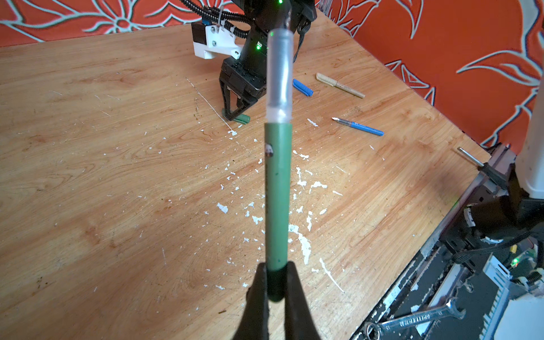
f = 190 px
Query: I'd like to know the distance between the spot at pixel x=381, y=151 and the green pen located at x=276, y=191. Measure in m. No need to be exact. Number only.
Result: 0.41
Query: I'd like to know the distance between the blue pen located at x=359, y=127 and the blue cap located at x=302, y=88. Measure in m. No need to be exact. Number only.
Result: 0.16
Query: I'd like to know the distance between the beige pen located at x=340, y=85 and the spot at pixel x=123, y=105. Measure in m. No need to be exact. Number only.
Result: 0.48
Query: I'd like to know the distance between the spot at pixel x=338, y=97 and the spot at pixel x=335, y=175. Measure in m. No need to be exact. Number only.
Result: 0.22
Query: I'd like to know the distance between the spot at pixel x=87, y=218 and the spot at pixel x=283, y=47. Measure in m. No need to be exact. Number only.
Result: 0.34
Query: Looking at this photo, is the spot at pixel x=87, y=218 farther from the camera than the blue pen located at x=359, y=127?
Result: nope
